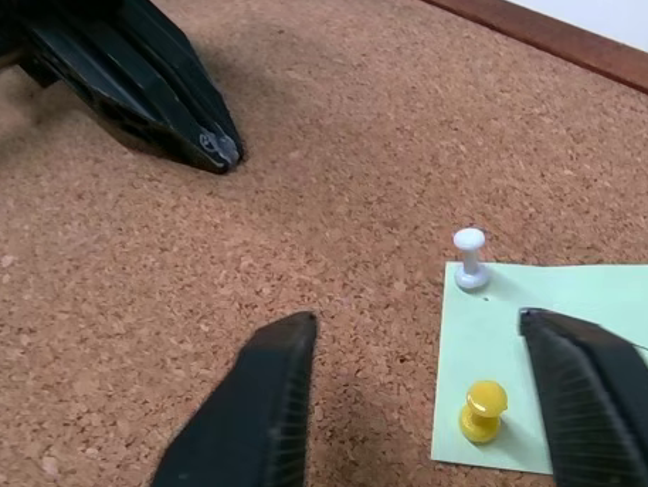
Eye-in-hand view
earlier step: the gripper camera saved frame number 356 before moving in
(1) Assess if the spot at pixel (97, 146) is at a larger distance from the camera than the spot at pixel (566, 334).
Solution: Yes
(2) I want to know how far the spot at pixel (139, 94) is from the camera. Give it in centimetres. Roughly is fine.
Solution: 17
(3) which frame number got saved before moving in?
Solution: frame 356
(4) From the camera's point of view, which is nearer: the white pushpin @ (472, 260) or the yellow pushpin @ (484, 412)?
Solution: yellow pushpin
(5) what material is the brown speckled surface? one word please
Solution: cork
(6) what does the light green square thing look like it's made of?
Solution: paper, by the look of it
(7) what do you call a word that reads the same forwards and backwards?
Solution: it's called a palindrome.
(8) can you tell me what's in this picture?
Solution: a white pushpin and a yellow pushpin on a pale green piece of paper on a corkboard, with dark gripper fingers at the bottom and another black gripper-like part at the upper left.
